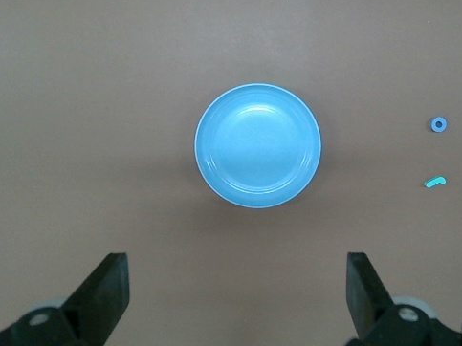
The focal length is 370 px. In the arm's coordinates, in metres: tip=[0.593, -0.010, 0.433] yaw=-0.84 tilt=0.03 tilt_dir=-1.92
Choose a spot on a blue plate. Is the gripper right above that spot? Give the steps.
Blue plate: pixel (257, 136)
Where the gripper would land: (251, 127)
Offset right in the picture: about 0.009 m
Offset up in the picture: about -0.014 m
Picture right, in the arm's axes = (cos(yaw), sin(yaw)) = (cos(-0.84), sin(-0.84)) = (0.667, -0.745)
Picture up, in the arm's axes = (-sin(yaw), cos(yaw)) = (0.745, 0.667)
Move = offset right * picture right + offset up * picture up = 0.009 * (0.667, -0.745) + (-0.014) * (0.745, 0.667) = (-0.004, -0.016) m
New position = tip + move = (0.593, -0.010) + (-0.004, -0.016) = (0.589, -0.026) m
Length of the move = sqrt((-0.004)^2 + (-0.016)^2) = 0.016 m
Lined up (within 0.02 m)? 0.016 < 0.02, so yes
